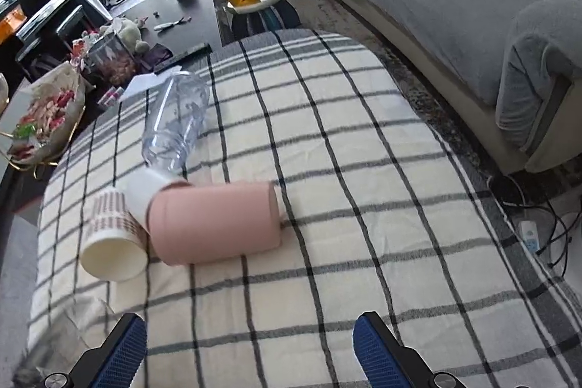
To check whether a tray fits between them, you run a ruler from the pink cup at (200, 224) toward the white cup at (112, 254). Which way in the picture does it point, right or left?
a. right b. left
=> b
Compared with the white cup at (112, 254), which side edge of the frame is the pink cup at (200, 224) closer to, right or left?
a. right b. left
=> a
